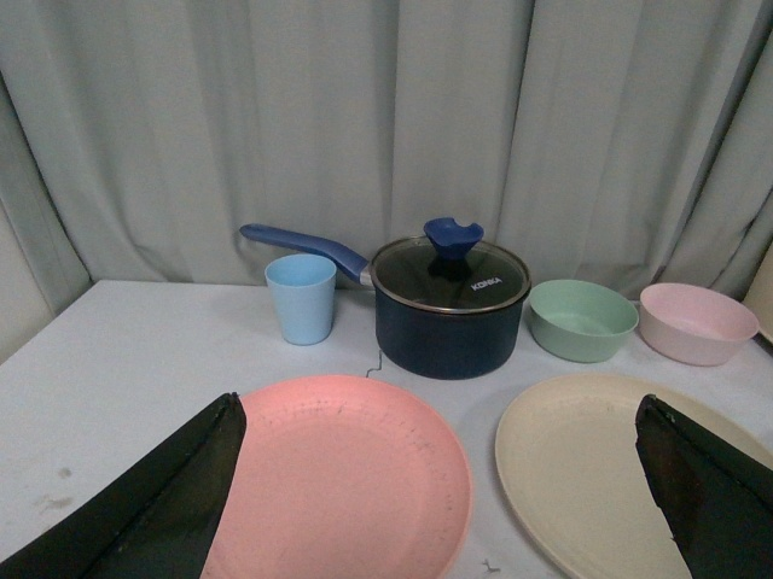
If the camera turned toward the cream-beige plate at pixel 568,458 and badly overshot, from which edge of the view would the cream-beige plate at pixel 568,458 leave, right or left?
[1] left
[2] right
[1] left
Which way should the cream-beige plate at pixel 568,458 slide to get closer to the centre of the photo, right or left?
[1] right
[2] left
[2] left
